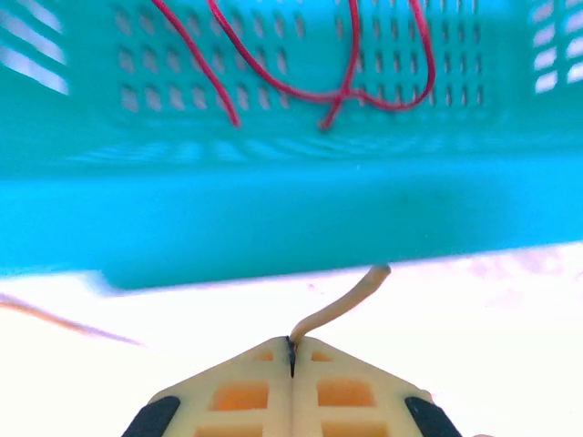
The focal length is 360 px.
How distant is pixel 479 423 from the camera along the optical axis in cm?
18.3

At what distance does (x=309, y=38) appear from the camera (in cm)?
15.6

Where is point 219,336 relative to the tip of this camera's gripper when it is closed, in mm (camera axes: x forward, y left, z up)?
(59, 32, -13)

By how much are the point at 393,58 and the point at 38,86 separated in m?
0.14

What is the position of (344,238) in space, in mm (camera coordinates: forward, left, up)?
(54, -8, -2)

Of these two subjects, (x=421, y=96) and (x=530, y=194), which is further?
(x=421, y=96)

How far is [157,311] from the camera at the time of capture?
147 millimetres

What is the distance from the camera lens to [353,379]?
7.1cm

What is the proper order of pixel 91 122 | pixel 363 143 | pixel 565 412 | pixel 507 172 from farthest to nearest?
pixel 565 412
pixel 363 143
pixel 91 122
pixel 507 172

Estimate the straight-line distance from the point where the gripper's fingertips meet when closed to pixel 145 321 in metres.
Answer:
0.08

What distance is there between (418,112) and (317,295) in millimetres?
98

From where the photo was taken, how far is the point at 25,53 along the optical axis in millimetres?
108

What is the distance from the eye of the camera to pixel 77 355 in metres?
0.14

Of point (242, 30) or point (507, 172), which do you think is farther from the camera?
point (242, 30)

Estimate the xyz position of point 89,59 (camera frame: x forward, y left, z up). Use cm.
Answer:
(13.4, 7.6, 6.2)

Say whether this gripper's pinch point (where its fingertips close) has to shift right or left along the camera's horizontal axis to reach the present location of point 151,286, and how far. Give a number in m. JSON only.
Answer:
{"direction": "left", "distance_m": 0.020}

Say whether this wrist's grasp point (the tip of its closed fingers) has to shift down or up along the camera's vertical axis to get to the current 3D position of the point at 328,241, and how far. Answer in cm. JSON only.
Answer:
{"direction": "up", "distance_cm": 3.2}

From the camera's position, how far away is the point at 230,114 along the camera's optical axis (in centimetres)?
14.9

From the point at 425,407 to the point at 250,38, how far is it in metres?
0.15

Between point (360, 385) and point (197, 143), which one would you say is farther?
point (197, 143)

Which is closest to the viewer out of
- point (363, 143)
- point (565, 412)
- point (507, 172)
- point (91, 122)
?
point (507, 172)

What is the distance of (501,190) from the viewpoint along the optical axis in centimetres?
6.0

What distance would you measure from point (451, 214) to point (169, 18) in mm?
137

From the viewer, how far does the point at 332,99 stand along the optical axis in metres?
0.16

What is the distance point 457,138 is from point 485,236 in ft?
0.42

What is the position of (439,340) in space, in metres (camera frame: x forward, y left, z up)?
(0.177, -0.073, -0.059)

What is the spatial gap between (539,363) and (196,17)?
0.786 ft
